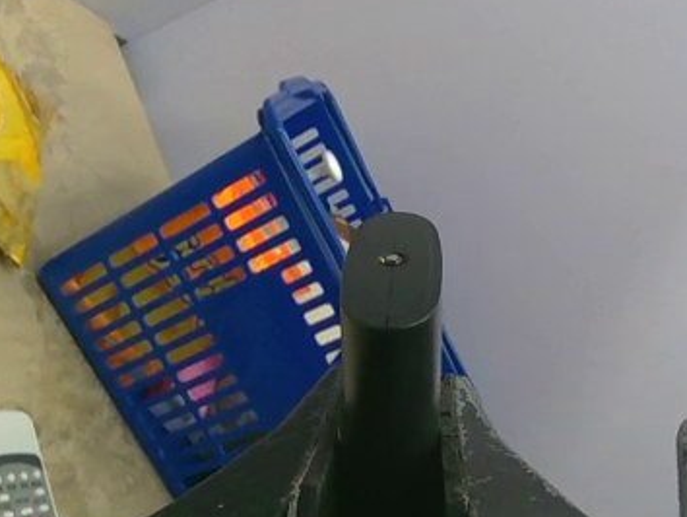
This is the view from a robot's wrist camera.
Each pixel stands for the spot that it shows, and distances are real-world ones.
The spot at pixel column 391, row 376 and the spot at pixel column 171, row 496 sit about 52.9 cm from each other.
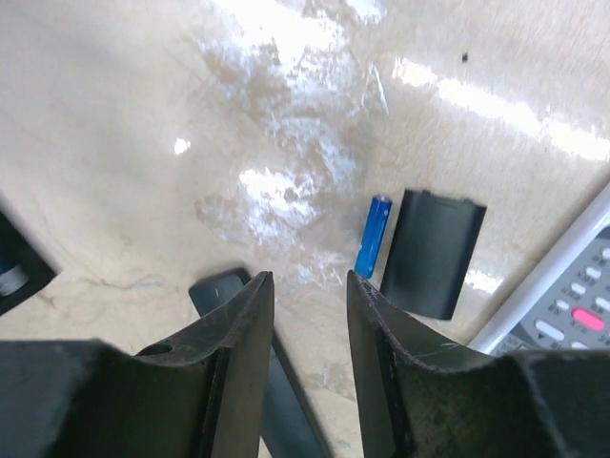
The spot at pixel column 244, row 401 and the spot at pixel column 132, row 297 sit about 19.4 cm from each other.
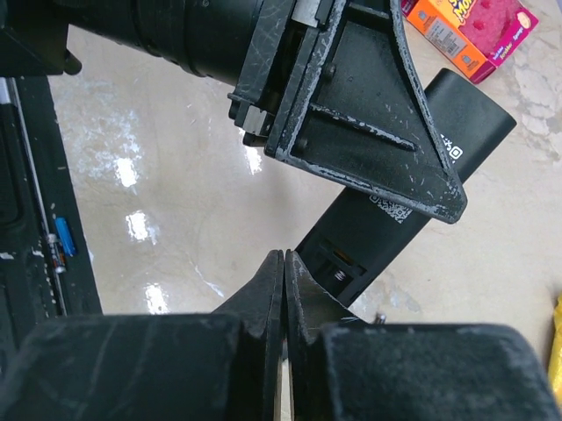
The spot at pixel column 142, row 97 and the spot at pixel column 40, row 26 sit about 25.3 cm from each other.
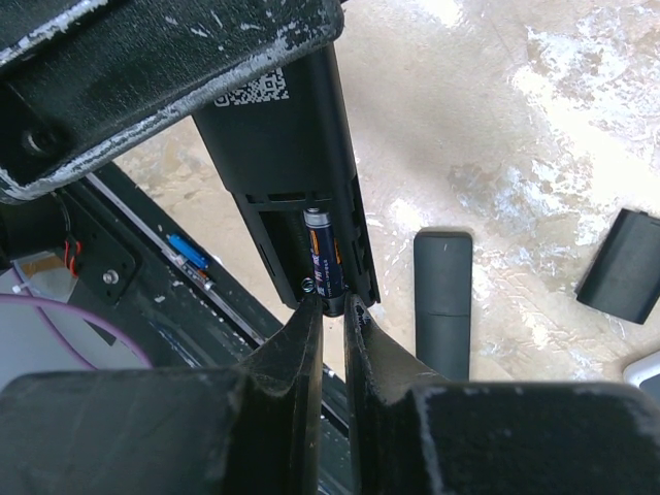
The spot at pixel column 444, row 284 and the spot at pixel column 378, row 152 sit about 9.9 cm from each other.
